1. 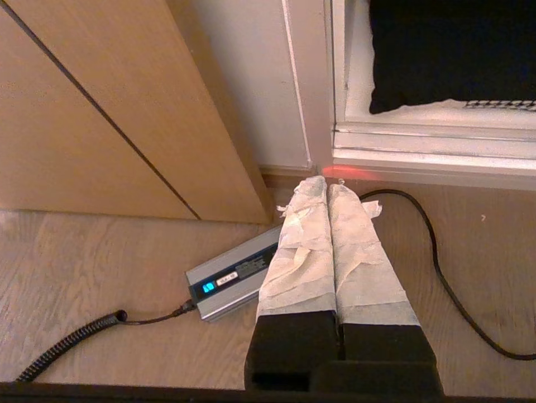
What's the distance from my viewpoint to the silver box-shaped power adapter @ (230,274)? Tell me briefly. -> Estimated at 0.736 m.
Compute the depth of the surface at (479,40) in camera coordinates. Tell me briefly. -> I'd estimate 0.748 m.
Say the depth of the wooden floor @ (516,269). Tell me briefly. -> It's roughly 0.695 m from the lens.
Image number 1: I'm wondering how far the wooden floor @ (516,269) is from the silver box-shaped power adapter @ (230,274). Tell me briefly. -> That's roughly 0.570 m.
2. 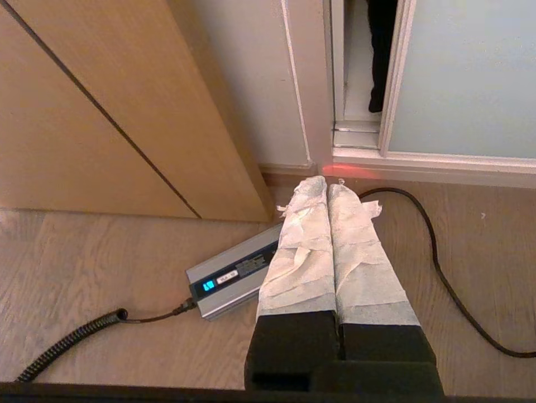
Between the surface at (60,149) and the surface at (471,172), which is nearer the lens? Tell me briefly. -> The surface at (60,149), it seems.
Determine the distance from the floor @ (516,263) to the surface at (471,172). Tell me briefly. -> That's roughly 0.202 m.
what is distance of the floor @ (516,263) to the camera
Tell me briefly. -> I'd say 0.699 m.
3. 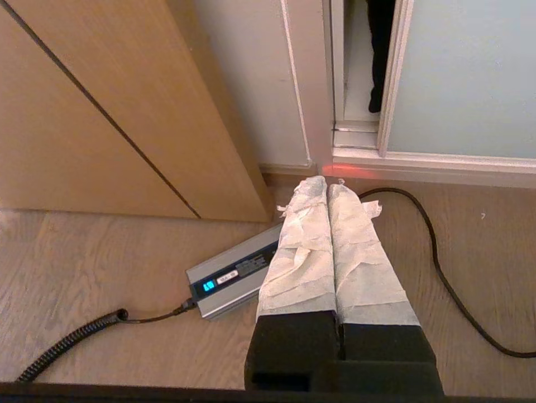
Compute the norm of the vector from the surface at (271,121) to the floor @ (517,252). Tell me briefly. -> Straight line: 0.555 m.
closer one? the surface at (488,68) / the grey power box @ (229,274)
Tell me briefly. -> the surface at (488,68)
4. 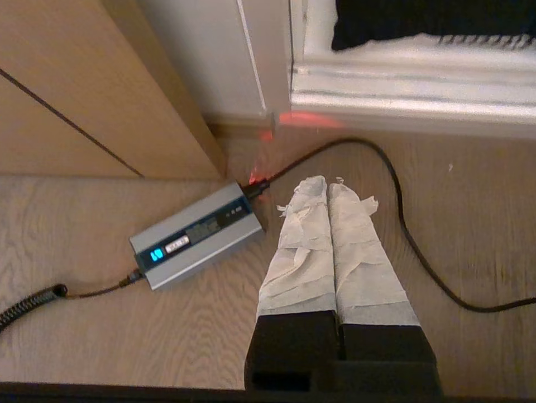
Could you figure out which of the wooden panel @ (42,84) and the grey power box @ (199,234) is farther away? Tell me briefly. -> The grey power box is farther.
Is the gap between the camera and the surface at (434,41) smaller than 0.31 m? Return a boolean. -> false
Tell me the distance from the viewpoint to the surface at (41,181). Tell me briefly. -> Looks like 0.785 m.
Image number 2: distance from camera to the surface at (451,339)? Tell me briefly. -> It's about 0.662 m away.
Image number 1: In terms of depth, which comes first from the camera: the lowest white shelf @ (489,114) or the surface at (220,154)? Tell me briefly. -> The nearer one is the surface at (220,154).
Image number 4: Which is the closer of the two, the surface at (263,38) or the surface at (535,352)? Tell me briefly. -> The surface at (263,38).
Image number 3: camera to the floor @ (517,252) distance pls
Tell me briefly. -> Estimated at 0.707 m.
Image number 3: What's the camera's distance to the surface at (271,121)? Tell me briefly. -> The camera is 0.678 m from the surface at (271,121).
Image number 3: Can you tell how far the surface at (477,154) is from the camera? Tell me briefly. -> Looks like 0.717 m.
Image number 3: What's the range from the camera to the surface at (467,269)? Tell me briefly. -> 0.711 m or so.
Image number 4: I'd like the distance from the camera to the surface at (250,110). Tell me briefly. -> 0.706 m from the camera.
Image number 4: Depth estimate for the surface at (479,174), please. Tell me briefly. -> I'd say 0.707 m.
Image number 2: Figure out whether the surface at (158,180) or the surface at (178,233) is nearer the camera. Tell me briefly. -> The surface at (158,180) is closer.
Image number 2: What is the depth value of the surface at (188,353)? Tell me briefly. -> Around 0.740 m.
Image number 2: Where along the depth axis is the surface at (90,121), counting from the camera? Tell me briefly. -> It's about 0.530 m away.
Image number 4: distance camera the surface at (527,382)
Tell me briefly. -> The camera is 0.603 m from the surface at (527,382).
